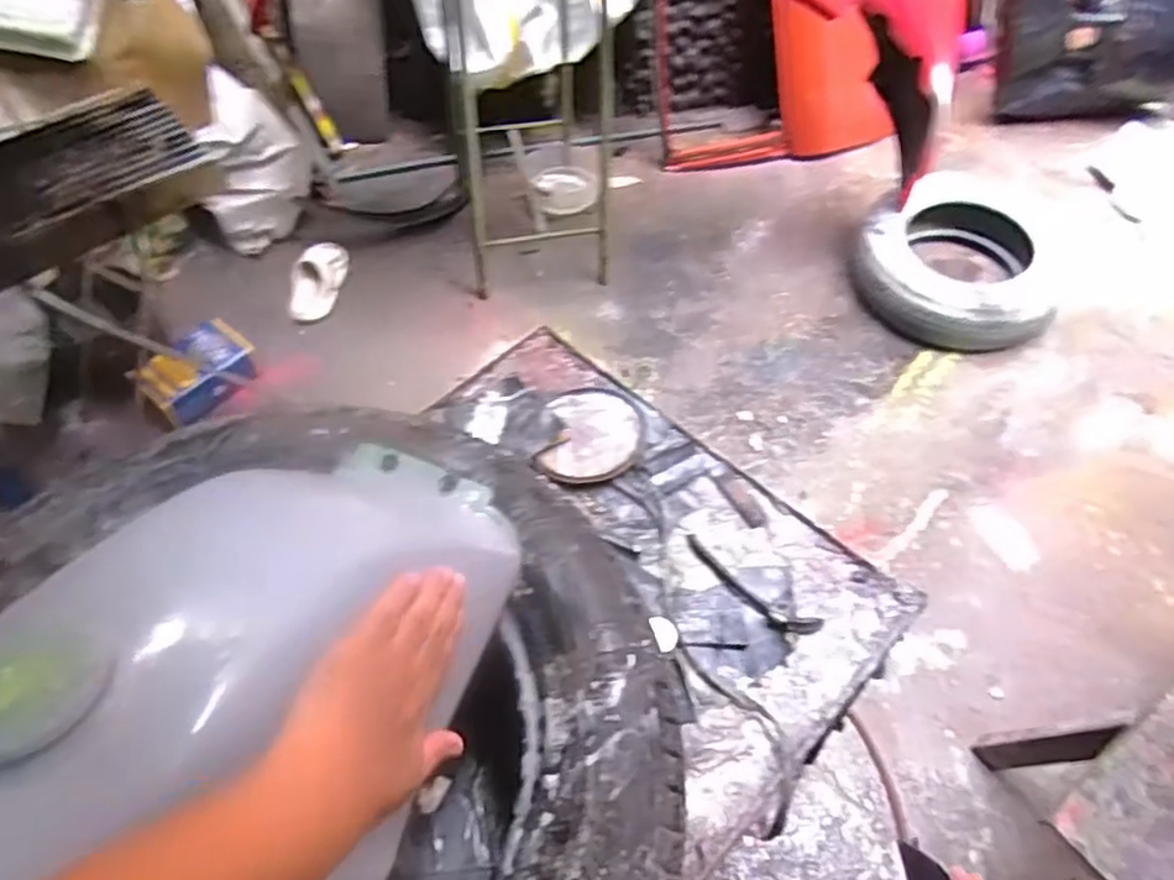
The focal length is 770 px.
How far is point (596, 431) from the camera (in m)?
0.977
